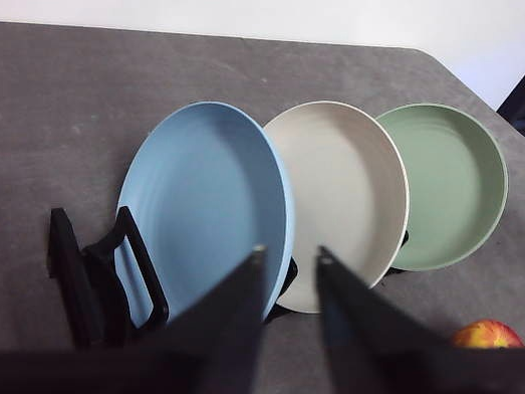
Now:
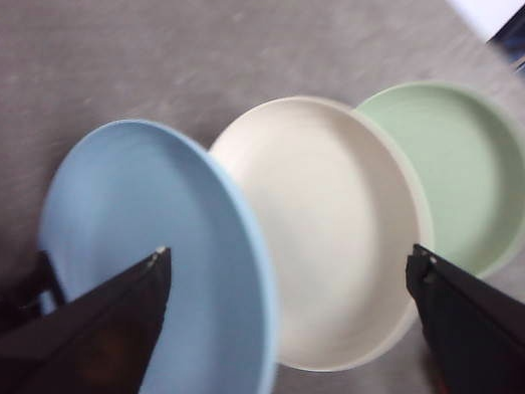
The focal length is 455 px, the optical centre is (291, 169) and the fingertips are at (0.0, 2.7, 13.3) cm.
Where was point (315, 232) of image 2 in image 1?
[327, 212]
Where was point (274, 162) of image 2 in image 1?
[296, 159]
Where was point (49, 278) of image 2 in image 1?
[128, 226]
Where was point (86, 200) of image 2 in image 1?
[156, 176]
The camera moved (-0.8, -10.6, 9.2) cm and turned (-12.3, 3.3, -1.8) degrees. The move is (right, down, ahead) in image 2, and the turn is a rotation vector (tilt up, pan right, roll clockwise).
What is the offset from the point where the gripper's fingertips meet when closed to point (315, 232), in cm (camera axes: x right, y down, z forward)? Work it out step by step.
In image 1: (327, 212)
Lens distortion: small
Corrected for the turn = (327, 212) rotated by (12.3, -3.3, 1.8) degrees = (301, 115)
Disparity in y = 115 − 232 = -117 px
Pixels from centre = 115 − 169 = -54 px
Depth = (focal length × move down − pixels from centre × move ahead) / disparity = (455 × (-10.6) − (-54) × 9.2) / (-117) = (-4823 − (-496.8)) / (-117) = -4326.2 / (-117) = 37.0 cm
Right of the camera = (x − centre x) × depth / focal length = (315 − 291) × 37.0 / 455 = 2.0 cm
Down from the camera = (y − centre y) × depth / focal length = (232 − 169) × 37.0 / 455 = 5.1 cm
From the fingertips = (right, down, depth) − fingertips = (2.0, 5.1, 37.0) − (0.0, 2.7, 13.3) = (2.0, 2.4, 23.7) cm
Would closing now pinch that exact spot? no
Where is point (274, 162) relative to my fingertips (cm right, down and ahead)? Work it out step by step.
In image 1: (296, 159)
Lens distortion: small
Corrected for the turn = (296, 159) rotated by (12.3, -3.3, 1.8) degrees = (271, 59)
Disparity in y = 59 − 162 = -103 px
Pixels from centre = 59 − 169 = -110 px
Depth = (focal length × move down − pixels from centre × move ahead) / disparity = (455 × (-10.6) − (-110) × 9.2) / (-103) = (-4823 − (-1012)) / (-103) = -3811 / (-103) = 37.0 cm
Right of the camera = (x − centre x) × depth / focal length = (274 − 291) × 37.0 / 455 = -1.4 cm
Down from the camera = (y − centre y) × depth / focal length = (162 − 169) × 37.0 / 455 = -0.6 cm
From the fingertips = (right, down, depth) − fingertips = (-1.4, -0.6, 37.0) − (0.0, 2.7, 13.3) = (-1.4, -3.3, 23.7) cm
Would closing now pinch that exact spot? no
